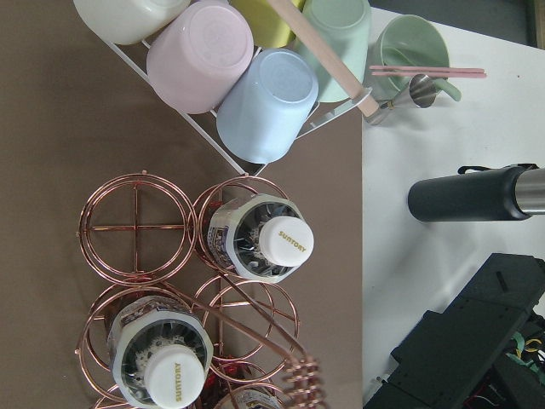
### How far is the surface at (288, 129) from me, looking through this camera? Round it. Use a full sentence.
Looking through the camera, the surface at (288, 129) is about 33cm away.

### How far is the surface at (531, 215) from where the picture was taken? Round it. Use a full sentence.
The surface at (531, 215) has a depth from the camera of 50cm.

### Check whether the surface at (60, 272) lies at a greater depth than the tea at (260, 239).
yes

